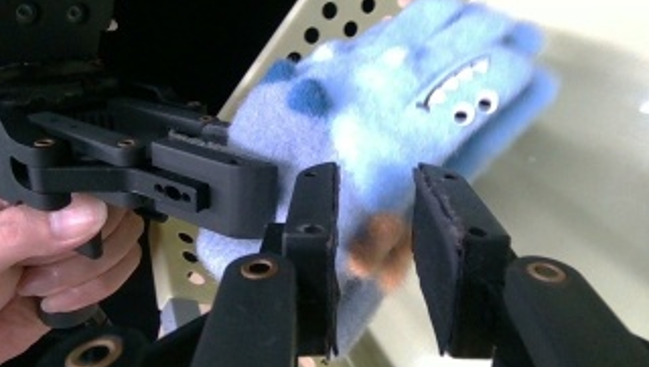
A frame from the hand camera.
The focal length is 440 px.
Depth estimate for the spot at (390,88), please. Give it in metres. Reply in plain English.
It's 0.131 m away.
how far apart the glove located at (390,106) and the spot at (355,171)
Give it in metres. Reply in plain English.
roughly 0.022 m
From where this photo was taken, how far away is the glove located at (390,106)? Give it in metres. Reply in plain English.
It's roughly 0.129 m from the lens.
Next, the distance between the spot at (380,71) and the spot at (390,88). Give it in metres. Reply in plain English.
Straight line: 0.007 m.
How far away from the viewer does the spot at (13,215) sit? Give it in metres. Reply in plain English.
The depth is 0.150 m.
Can you tell if the spot at (355,171) is closer to the camera than the spot at (374,345)?
yes
